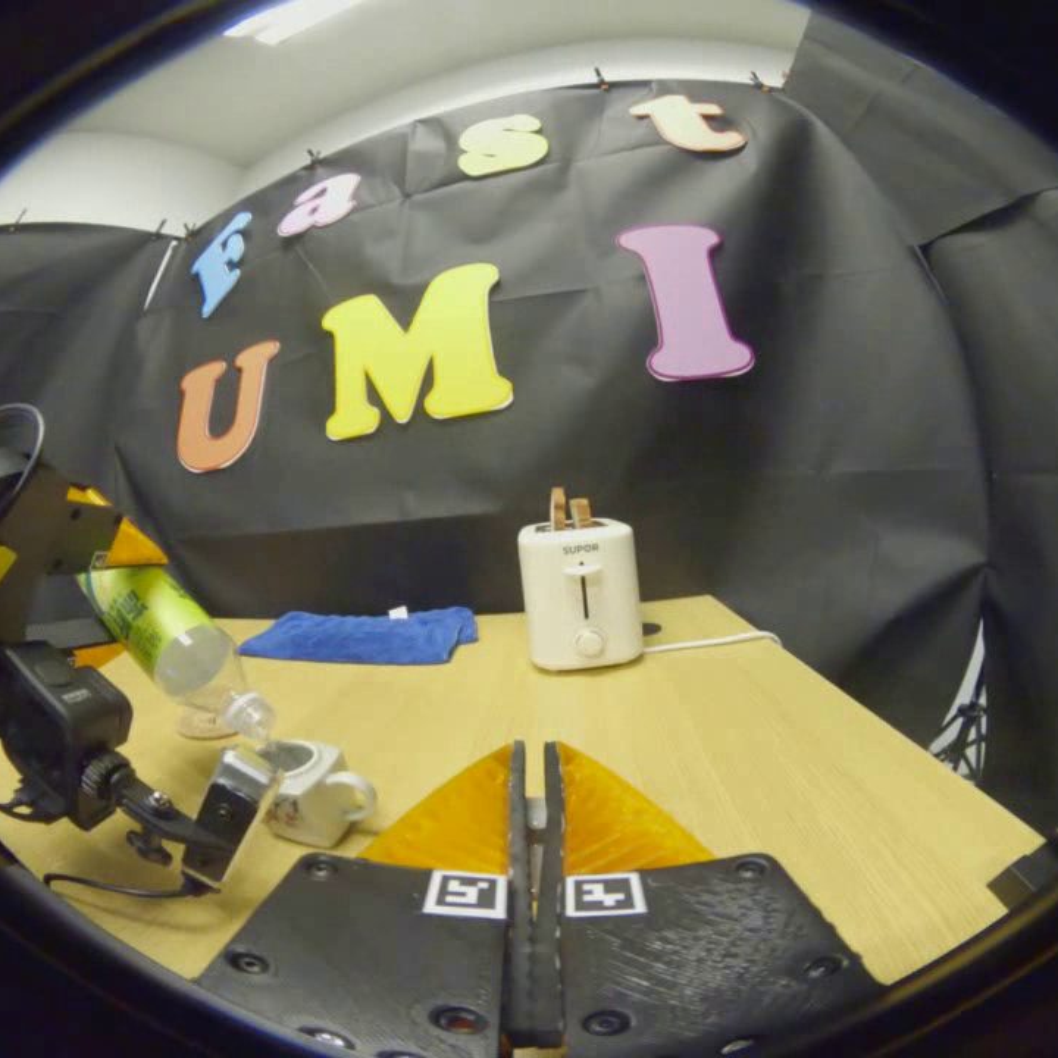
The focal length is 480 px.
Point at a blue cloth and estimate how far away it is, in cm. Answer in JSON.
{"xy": [351, 641], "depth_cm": 65.1}
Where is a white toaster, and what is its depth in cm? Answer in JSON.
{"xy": [573, 560], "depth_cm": 49.3}
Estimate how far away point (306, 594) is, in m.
0.88
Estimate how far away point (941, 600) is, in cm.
56.4
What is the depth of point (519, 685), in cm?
49.1
